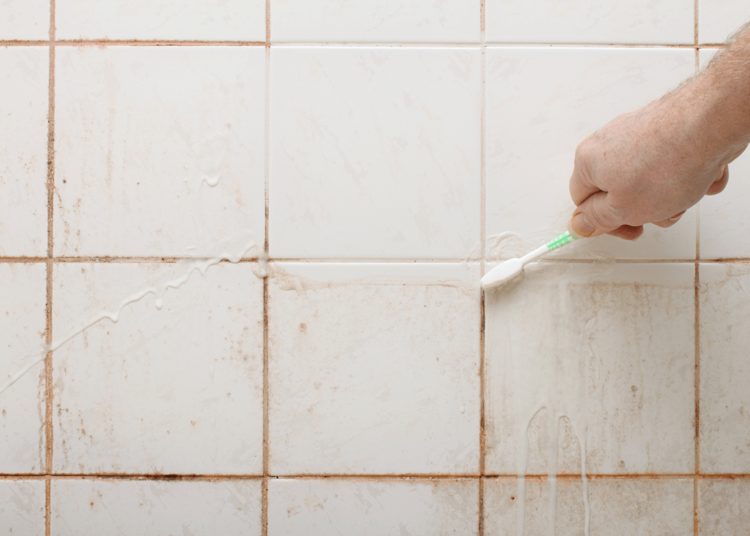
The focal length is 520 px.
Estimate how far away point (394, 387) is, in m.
0.370
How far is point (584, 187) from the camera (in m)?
0.336
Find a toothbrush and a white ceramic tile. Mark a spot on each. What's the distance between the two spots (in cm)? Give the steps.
Toothbrush: at (519, 263), depth ≈ 36.2 cm
White ceramic tile: at (158, 149), depth ≈ 37.0 cm
Offset across the image ≈ 26.9 cm
Depth offset = 37.0 − 36.2 = 0.8 cm
Straight-line distance = √(offset across the image² + depth offset²) = √(26.9² + 0.8²) = 26.9 cm
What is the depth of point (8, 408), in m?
0.368
